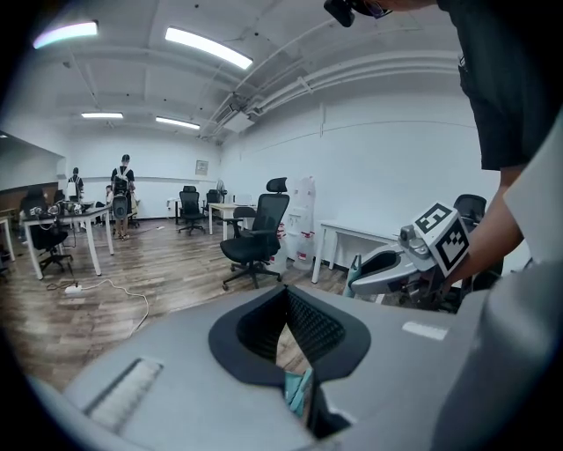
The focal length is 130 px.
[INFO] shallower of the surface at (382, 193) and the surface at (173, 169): The surface at (382, 193).
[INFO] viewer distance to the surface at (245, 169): 11 ft.
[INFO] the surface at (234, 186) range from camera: 13 ft.
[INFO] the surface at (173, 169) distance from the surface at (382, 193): 19 ft.
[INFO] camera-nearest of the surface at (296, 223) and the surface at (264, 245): The surface at (264, 245).
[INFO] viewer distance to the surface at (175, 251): 6 ft.
